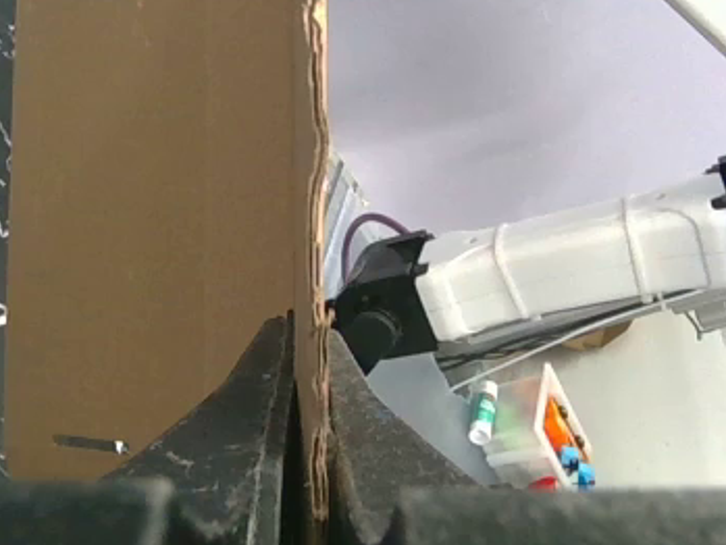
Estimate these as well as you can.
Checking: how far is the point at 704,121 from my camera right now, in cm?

77 cm

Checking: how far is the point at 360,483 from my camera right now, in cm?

8 cm

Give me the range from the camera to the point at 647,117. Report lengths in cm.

78 cm

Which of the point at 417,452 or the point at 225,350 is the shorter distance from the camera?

The point at 417,452

